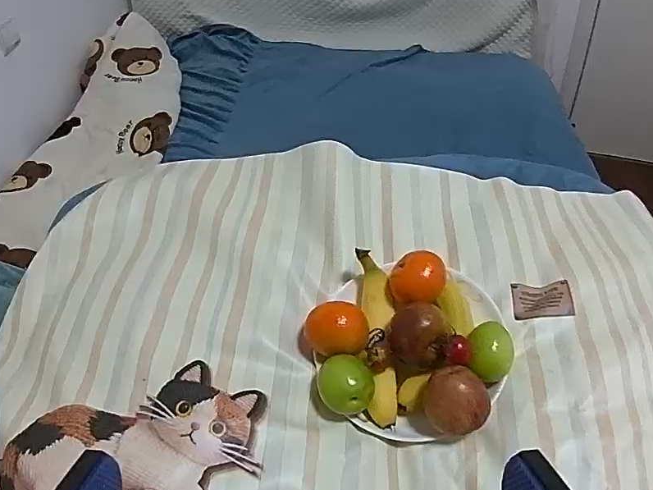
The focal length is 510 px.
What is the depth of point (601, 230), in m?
0.559
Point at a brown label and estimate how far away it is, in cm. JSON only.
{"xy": [550, 299], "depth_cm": 50.1}
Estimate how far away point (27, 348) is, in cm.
52.1
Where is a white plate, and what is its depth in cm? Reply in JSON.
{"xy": [413, 429], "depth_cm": 46.1}
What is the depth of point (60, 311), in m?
0.534
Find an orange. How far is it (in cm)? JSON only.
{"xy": [335, 326], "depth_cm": 47.2}
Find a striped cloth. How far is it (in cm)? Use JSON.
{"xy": [180, 263], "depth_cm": 55.9}
